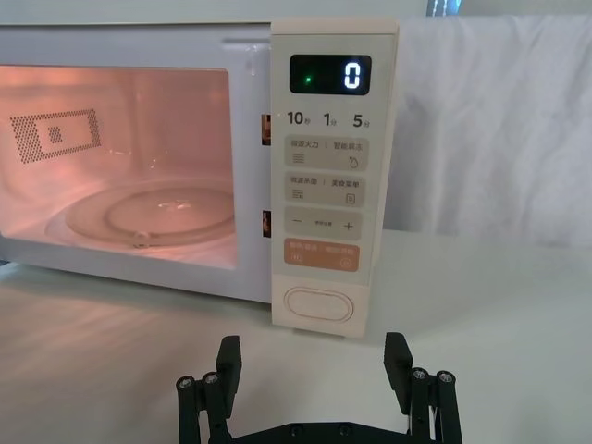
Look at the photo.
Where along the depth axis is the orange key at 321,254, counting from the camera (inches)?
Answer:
approximately 11.1 in
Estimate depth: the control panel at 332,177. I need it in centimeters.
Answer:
approximately 25.9 cm
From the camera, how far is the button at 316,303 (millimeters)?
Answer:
approximately 301 mm
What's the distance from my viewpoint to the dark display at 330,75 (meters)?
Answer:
approximately 0.234 m
